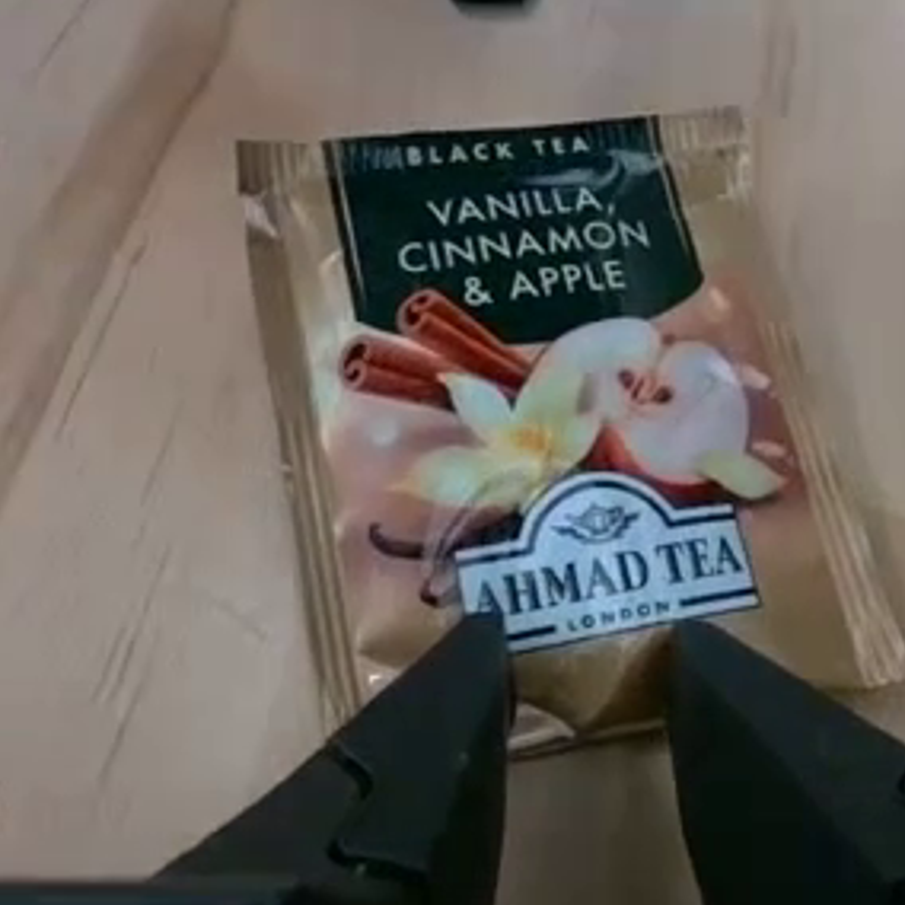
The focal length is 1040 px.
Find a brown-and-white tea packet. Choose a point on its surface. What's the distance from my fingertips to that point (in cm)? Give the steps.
Where the fingertips would meet: at (600, 677), depth ~ 11.0 cm
Brown-and-white tea packet: at (556, 457), depth ~ 9.1 cm
Forward = object depth - fingertip depth = 9.1 - 11.0 = -1.9 cm
Right of the fingertips ~ -0.6 cm
Down from the fingertips ~ -2.3 cm
Total distance = sqrt(forward**2 + right**2 + down**2) = sqrt((-1.9)**2 + (-0.6)**2 + (-2.3)**2) = 3.0 cm
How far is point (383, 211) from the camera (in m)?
0.099
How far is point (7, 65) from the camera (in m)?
0.098
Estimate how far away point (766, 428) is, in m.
0.095
